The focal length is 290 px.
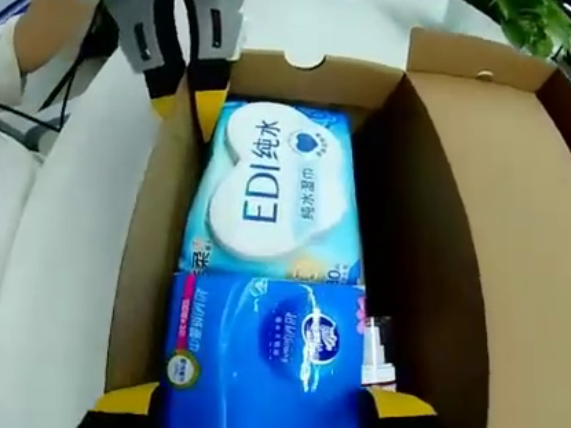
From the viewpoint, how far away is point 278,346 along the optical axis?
11.8 centimetres

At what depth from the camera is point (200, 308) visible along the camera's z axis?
0.401 feet

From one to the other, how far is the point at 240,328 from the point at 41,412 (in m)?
0.182

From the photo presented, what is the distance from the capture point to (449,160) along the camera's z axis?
0.144m

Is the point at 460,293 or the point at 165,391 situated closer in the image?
the point at 165,391

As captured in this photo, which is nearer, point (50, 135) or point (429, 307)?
point (429, 307)

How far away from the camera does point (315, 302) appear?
0.131 m

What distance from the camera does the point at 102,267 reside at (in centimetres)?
18.2

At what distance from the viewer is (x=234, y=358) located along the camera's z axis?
0.371 feet

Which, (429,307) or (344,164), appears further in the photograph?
(344,164)

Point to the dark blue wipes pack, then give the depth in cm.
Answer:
(262,399), 10.5 cm

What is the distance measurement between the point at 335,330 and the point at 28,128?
57.4cm

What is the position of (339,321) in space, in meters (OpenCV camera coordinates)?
(0.026, 0.049, 0.128)

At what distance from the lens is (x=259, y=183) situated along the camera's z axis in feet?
0.515

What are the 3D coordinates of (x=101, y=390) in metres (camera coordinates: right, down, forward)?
(-0.123, 0.115, 0.138)

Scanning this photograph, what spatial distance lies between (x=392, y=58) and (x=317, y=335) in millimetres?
434

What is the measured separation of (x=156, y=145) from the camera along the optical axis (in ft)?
0.410

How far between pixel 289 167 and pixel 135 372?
133 millimetres

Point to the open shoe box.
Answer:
(502, 227)
